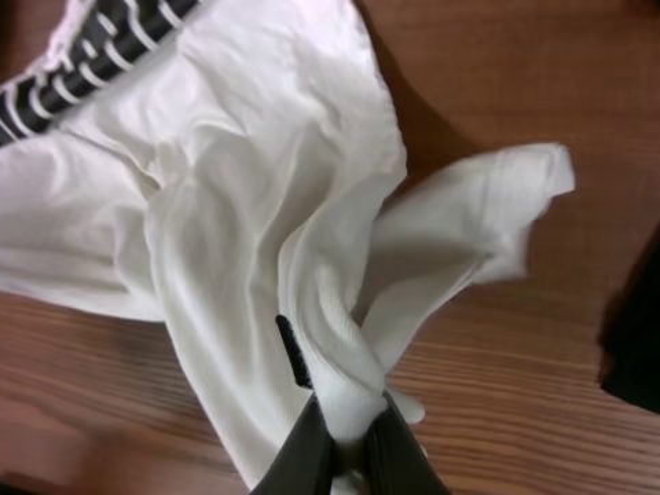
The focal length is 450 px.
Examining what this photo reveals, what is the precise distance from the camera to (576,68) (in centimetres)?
28.0

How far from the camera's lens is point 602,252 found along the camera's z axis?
0.940 feet

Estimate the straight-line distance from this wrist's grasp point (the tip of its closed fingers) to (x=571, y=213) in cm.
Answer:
25.8

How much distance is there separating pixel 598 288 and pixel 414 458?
0.931 ft

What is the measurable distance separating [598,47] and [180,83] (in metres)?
0.31

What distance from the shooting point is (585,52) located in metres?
0.28

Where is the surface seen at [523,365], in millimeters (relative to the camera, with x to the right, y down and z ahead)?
(140, 85, 313)

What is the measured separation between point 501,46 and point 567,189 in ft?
0.35

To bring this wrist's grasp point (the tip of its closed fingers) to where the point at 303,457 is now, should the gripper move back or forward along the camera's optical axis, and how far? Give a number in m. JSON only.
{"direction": "back", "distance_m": 0.031}

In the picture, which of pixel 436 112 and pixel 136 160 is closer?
pixel 436 112

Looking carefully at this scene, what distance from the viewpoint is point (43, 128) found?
1.381 feet

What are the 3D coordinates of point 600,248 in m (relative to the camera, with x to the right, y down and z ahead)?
(0.181, 0.001, 0.287)

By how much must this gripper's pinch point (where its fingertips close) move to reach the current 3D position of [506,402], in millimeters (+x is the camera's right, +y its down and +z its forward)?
(125, 80, 226)

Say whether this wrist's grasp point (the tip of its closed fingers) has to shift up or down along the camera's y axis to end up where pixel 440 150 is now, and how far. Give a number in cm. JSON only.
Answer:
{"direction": "up", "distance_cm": 10.4}

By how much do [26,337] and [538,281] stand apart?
0.51 meters

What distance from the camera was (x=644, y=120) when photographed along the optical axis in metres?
0.27

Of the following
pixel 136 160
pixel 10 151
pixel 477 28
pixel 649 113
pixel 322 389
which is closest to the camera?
pixel 322 389

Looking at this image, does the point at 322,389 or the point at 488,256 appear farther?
the point at 488,256

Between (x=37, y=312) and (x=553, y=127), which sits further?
(x=37, y=312)

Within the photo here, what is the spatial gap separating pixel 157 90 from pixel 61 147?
0.11 metres

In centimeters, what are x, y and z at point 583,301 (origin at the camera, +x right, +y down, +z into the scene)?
(17.4, 3.7, 29.4)

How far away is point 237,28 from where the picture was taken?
1.144 ft

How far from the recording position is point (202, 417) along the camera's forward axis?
0.42 meters

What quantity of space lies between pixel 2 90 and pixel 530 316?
511 millimetres

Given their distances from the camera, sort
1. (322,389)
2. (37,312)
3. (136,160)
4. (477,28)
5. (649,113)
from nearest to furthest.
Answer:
1. (322,389)
2. (649,113)
3. (477,28)
4. (136,160)
5. (37,312)

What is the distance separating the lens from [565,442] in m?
0.31

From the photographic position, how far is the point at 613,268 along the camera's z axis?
285 mm
